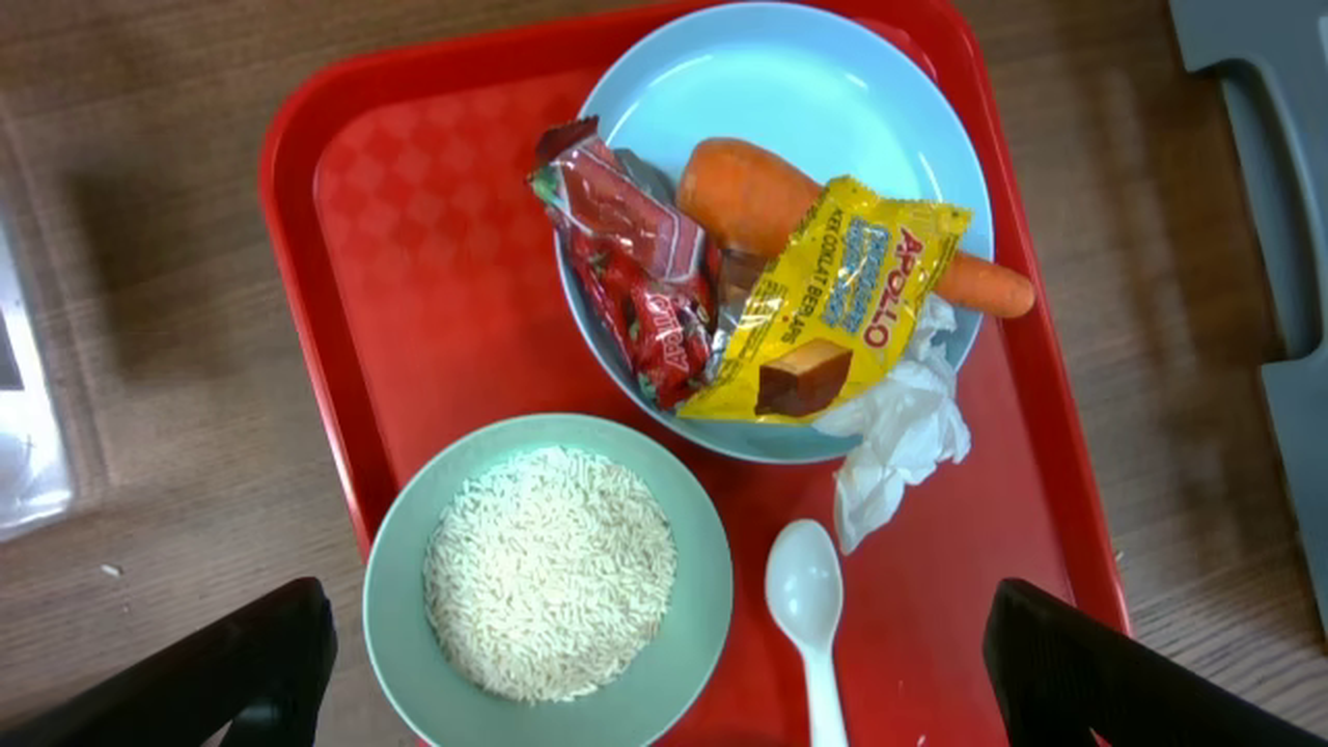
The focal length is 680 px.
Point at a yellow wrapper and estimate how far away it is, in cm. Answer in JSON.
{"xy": [837, 297], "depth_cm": 20.6}
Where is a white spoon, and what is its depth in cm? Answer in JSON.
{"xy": [804, 582], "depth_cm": 27.2}
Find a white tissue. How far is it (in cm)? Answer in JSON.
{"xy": [905, 418], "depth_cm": 23.5}
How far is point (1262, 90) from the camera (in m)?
0.312
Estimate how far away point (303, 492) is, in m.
0.252
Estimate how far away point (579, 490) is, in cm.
26.2
